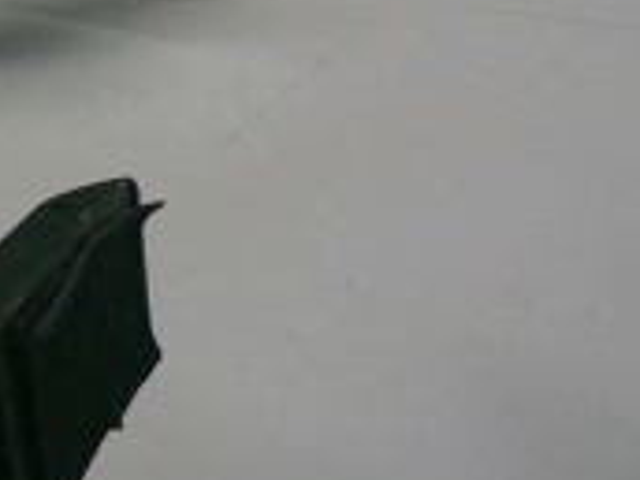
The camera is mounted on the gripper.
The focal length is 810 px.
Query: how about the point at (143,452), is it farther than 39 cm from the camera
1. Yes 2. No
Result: 2.
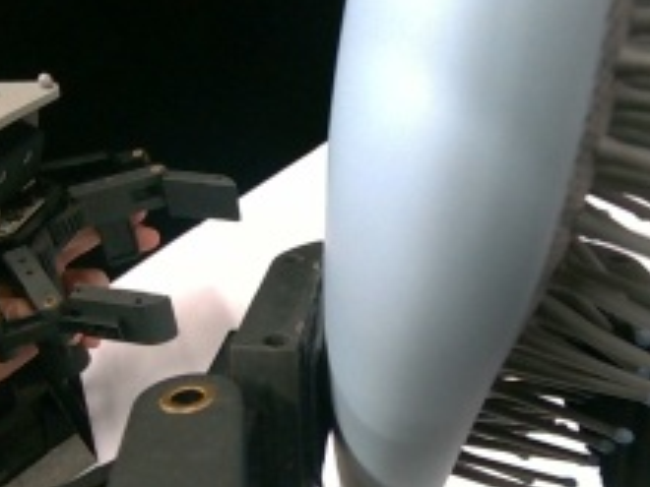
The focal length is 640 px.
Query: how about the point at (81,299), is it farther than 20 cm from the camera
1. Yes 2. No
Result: 1.
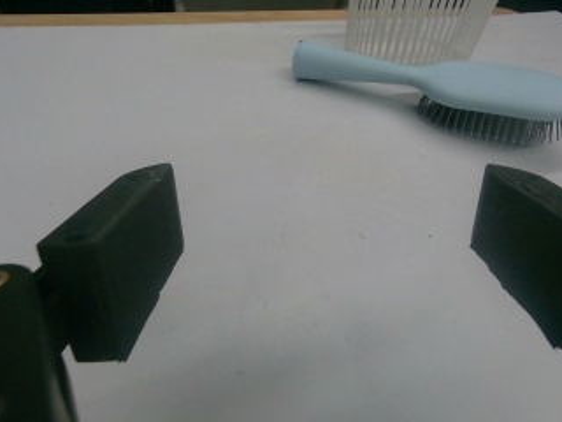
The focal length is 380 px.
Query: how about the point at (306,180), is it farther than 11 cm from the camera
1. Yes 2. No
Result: 1.
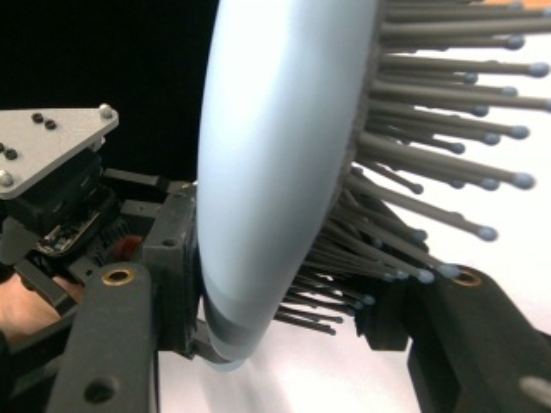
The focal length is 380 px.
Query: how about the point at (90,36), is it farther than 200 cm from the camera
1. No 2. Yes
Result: 1.
